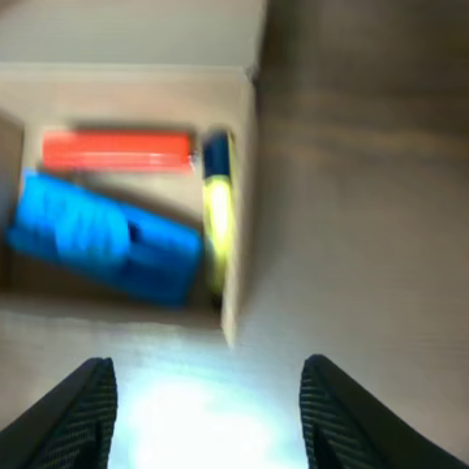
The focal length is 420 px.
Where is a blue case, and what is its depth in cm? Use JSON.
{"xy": [94, 235], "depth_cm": 29.2}
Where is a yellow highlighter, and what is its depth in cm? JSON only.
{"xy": [218, 145], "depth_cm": 29.0}
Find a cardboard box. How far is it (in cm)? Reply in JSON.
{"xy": [42, 64], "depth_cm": 23.1}
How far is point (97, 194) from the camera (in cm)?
32.1
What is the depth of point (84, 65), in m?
0.228
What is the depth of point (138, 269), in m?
0.295
